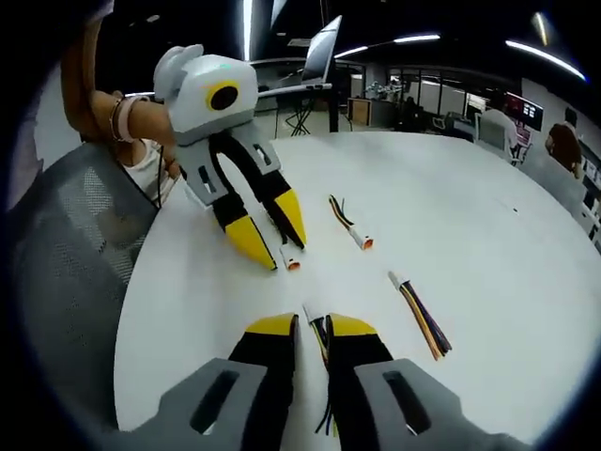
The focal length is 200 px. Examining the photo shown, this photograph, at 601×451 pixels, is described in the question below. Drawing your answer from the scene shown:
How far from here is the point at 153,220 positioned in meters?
0.24

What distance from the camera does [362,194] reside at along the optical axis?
250 millimetres

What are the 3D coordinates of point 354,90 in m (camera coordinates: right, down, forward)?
(1.279, -3.694, 4.308)

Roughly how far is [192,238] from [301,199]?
142mm

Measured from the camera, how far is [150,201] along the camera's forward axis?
243 mm

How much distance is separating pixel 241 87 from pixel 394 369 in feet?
0.62

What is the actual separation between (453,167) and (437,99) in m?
5.14

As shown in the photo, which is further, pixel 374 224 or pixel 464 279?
pixel 374 224

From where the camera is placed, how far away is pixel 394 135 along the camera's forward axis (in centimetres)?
55.8

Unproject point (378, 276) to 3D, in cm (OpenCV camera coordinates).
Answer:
(5.8, 4.0, 14.9)

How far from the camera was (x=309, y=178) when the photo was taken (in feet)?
0.97

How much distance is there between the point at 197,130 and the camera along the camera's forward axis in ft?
0.41

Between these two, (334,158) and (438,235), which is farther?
(334,158)

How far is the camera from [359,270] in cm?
15.6

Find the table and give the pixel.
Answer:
(488, 225)

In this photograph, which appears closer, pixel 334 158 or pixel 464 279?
pixel 464 279

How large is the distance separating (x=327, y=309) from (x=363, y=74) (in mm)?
5964

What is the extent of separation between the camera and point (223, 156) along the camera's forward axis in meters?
0.43

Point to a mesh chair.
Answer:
[75, 264]
